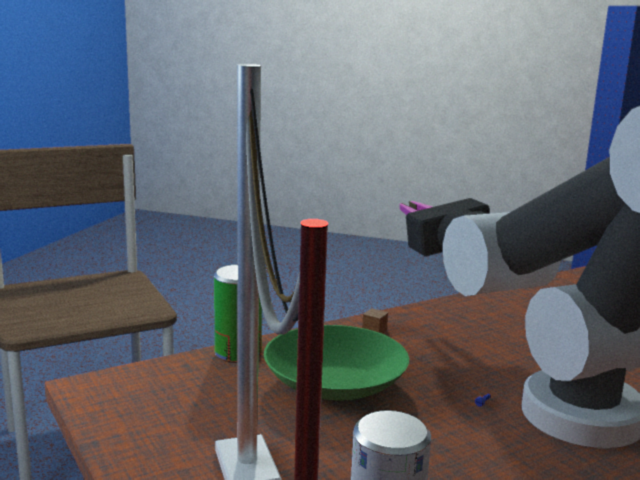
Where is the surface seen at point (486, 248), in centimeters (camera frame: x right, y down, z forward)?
(21.1, 1.1, 92.4)

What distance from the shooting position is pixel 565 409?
836 mm

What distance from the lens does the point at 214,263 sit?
3751 mm

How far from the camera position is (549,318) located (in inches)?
32.97

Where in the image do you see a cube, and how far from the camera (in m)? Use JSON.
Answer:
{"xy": [375, 320], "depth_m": 1.096}

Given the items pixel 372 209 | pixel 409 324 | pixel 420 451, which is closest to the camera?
pixel 420 451

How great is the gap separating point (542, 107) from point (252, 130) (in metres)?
3.46

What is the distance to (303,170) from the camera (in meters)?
4.33

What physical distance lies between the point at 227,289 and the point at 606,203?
480mm

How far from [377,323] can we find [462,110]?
3.06m

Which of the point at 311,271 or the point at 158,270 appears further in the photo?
the point at 158,270

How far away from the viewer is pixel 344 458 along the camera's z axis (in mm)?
788

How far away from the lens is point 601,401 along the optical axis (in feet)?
2.74

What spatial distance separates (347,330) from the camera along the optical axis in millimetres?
1026

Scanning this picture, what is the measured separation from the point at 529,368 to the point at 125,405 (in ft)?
1.78

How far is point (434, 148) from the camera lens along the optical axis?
4.05 meters

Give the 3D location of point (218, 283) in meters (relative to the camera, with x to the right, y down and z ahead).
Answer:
(-0.135, 0.058, 0.970)

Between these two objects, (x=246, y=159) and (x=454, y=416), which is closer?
(x=246, y=159)
